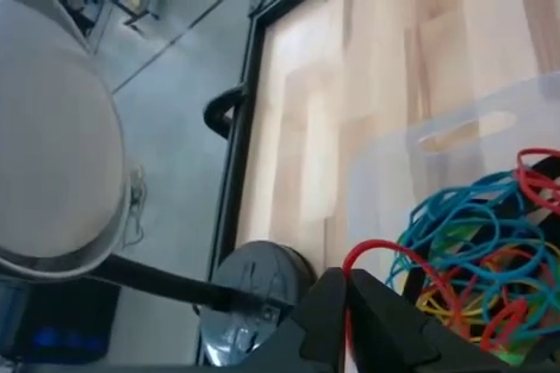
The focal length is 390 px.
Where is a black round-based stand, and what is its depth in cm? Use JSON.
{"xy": [265, 269], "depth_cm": 34.3}
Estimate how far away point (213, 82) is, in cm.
261.1
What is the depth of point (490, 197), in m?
0.239
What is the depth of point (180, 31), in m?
3.345
